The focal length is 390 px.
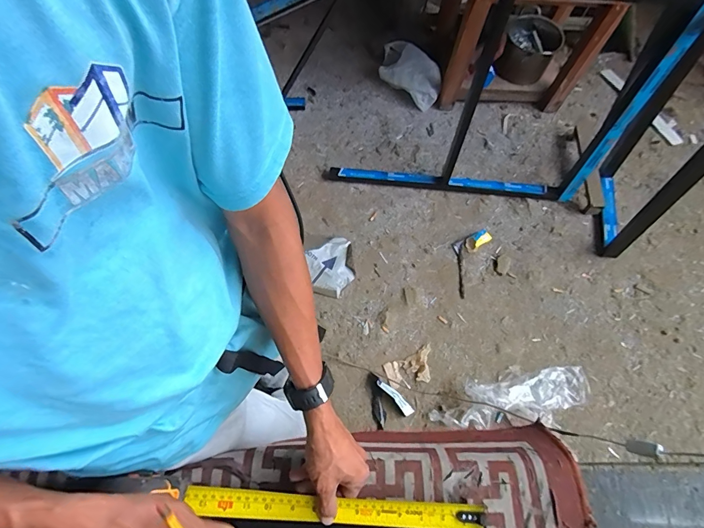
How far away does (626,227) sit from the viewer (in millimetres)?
1444

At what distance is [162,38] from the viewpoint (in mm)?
193

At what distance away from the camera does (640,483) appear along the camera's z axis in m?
0.489

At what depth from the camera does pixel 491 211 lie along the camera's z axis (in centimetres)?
150.3

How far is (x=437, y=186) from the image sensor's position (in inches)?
59.97

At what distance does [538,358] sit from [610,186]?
77.6cm

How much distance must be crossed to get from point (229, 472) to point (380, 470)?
18.9cm

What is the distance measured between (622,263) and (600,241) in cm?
10.7

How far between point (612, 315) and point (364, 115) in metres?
1.233

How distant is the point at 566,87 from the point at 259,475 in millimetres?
1784

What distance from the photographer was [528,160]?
62.65 inches

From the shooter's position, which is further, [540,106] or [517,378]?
[540,106]

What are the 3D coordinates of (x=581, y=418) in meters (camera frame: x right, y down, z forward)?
(0.710, 0.479, 1.190)

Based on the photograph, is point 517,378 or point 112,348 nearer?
point 112,348

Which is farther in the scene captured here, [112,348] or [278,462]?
[278,462]

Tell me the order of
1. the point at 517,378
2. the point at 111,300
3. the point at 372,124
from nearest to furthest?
the point at 111,300 < the point at 517,378 < the point at 372,124

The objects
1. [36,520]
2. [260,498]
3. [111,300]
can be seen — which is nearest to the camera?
[111,300]

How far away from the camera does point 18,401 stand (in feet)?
0.825

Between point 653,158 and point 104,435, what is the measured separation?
202.7 cm

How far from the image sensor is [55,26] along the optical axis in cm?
15.0

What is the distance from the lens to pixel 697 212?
1.509 meters

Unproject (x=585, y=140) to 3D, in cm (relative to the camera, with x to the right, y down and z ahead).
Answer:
(98.0, -51.6, 161.4)

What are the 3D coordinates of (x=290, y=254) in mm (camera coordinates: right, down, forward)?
(-57, -9, 358)
